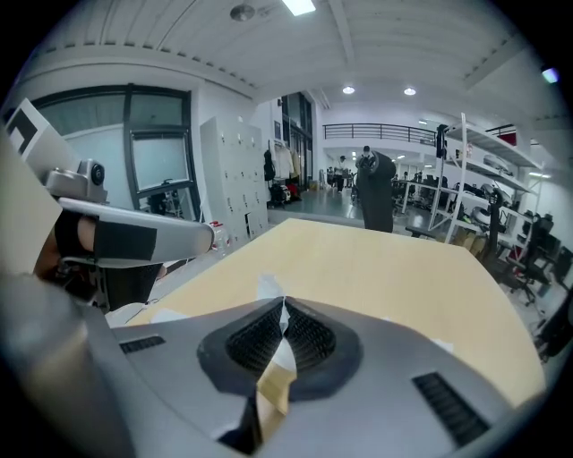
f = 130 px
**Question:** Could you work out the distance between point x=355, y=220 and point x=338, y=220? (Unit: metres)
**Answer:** 0.30

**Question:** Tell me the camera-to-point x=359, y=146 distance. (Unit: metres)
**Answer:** 4.07

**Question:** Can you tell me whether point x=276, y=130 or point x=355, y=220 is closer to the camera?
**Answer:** point x=355, y=220

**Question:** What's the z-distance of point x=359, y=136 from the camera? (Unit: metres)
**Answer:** 3.93

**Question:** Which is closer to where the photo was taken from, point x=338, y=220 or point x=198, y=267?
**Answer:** point x=198, y=267

